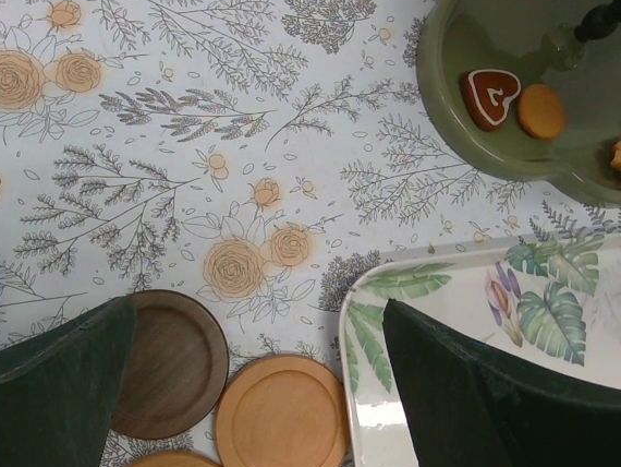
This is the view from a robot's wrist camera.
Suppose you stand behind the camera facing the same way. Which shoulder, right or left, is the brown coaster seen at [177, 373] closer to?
Left.
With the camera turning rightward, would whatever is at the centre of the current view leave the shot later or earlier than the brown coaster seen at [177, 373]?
Later.
